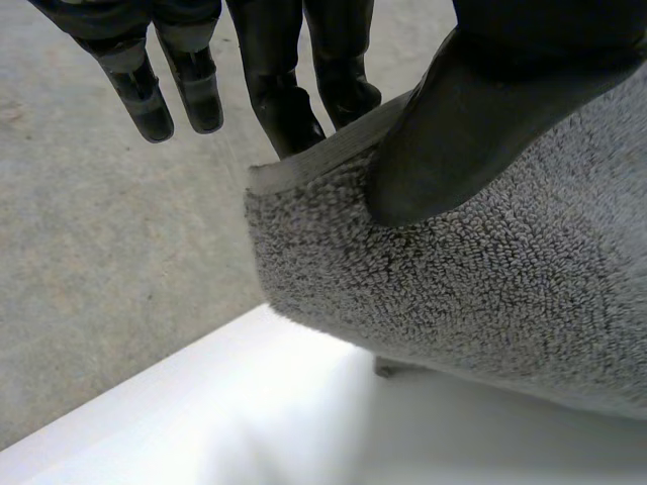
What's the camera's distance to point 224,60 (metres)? 0.647 m, roughly.
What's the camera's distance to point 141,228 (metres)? 0.612 m, roughly.
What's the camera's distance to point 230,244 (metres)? 0.674 m, roughly.
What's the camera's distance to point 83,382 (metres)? 0.592 m, roughly.
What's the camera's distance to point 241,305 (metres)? 0.687 m, roughly.
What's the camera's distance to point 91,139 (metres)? 0.574 m, roughly.
